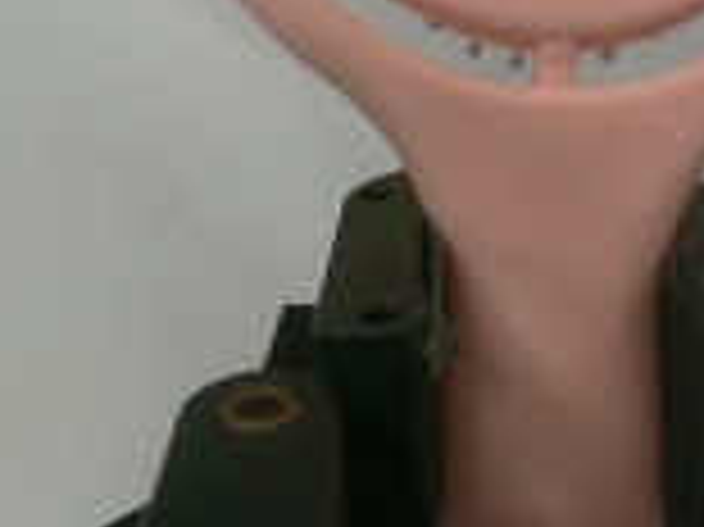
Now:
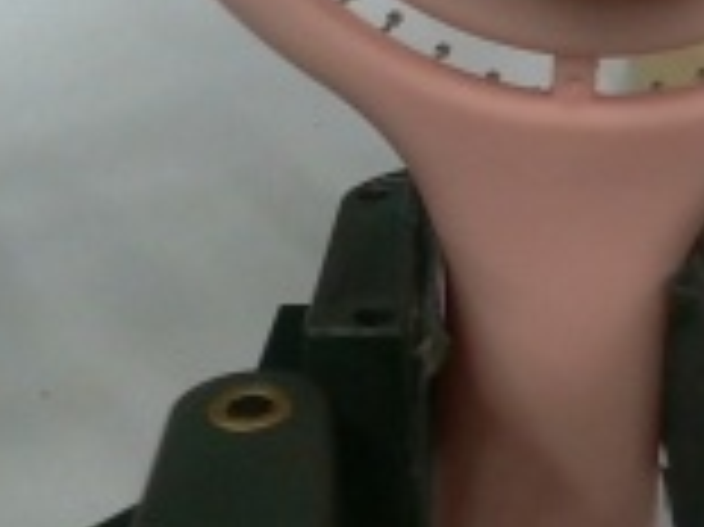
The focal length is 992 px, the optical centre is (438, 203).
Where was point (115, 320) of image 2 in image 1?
out of view
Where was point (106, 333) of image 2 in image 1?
out of view
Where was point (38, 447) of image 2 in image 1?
out of view
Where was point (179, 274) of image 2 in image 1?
out of view
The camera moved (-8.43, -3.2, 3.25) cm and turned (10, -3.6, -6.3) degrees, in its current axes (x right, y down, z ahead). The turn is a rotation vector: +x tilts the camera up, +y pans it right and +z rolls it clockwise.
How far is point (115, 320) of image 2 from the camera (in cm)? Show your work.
In image 1: out of view, so can't triangulate
Estimated depth ≈ 20.5 cm
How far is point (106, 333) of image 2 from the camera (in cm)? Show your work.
In image 1: out of view, so can't triangulate
Estimated depth ≈ 20.3 cm
